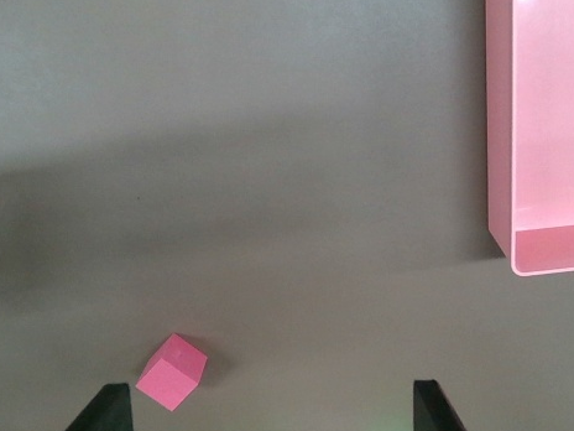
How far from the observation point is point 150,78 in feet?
1.837

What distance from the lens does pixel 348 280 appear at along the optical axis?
0.630m

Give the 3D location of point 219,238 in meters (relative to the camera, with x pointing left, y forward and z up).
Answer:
(0.086, 0.620, -0.029)

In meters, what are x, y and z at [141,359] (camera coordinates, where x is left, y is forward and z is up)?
(0.206, 0.685, -0.204)

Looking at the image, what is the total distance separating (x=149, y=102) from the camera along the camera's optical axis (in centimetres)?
56.9

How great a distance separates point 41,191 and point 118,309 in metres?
0.183

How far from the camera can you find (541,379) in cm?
66.2

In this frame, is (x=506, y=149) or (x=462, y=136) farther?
(x=462, y=136)

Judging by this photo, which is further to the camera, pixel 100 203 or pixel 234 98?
pixel 100 203

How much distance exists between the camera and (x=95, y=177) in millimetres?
602

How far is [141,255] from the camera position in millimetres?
633

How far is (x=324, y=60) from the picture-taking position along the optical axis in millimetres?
542

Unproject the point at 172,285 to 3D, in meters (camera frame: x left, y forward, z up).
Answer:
(0.152, 0.644, -0.093)

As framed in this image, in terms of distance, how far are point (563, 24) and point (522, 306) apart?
35.3 centimetres

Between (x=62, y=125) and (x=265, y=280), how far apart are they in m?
0.314

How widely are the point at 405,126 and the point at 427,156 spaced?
46 millimetres

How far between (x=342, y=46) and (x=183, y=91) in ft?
0.623

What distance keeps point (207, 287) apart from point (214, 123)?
0.219m

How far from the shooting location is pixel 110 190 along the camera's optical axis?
606 millimetres

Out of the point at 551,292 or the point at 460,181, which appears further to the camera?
the point at 551,292

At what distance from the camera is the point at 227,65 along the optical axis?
55.1 centimetres

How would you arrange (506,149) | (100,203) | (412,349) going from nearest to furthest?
1. (506,149)
2. (100,203)
3. (412,349)

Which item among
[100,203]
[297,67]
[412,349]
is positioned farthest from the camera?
[412,349]
